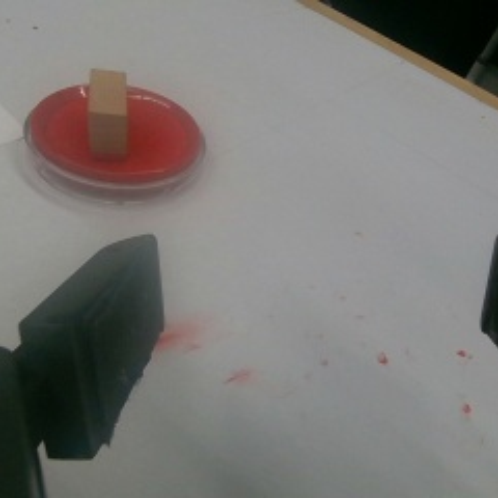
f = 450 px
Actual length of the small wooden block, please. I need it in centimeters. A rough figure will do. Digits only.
4
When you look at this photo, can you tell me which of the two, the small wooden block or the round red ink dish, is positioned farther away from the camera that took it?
round red ink dish
